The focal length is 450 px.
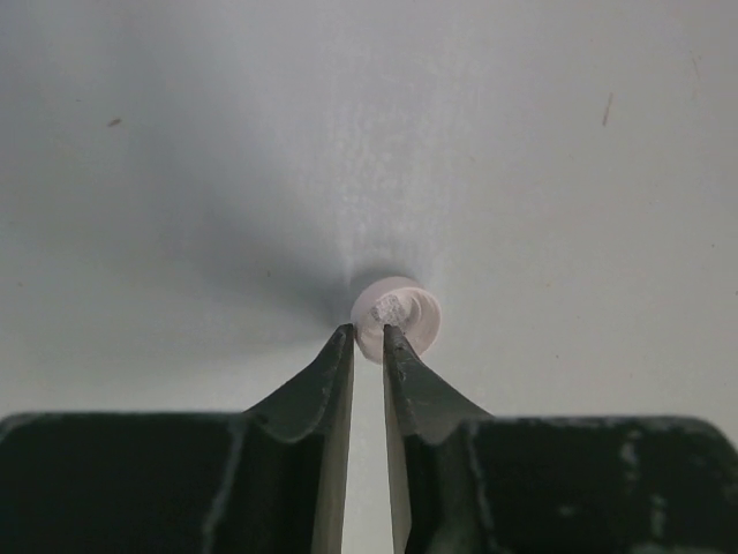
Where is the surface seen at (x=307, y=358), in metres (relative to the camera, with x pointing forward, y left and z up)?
(0.153, 0.022, -0.026)

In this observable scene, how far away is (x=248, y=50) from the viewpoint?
108mm

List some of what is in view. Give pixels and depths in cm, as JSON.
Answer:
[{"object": "pale worktop", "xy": [543, 140], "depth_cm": 14.8}, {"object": "white cap", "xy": [396, 314], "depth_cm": 15.1}]

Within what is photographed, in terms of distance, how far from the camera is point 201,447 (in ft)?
0.11

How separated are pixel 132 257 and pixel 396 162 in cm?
7.8

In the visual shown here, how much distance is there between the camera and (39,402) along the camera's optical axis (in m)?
0.13

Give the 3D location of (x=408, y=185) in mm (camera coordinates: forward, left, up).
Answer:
(138, -11, 29)

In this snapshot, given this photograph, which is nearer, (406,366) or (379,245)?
(406,366)

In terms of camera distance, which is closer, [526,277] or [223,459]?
[223,459]

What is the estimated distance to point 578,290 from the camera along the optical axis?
186mm

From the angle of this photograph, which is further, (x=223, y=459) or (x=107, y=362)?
(x=107, y=362)

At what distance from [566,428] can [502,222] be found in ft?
0.43

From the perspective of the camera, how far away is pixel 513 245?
163 mm

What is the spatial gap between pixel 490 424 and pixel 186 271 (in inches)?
4.36

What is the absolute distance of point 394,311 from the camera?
0.15m

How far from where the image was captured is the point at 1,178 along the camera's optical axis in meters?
0.10

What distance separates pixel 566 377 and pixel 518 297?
0.201 ft

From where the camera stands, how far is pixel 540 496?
0.102 ft
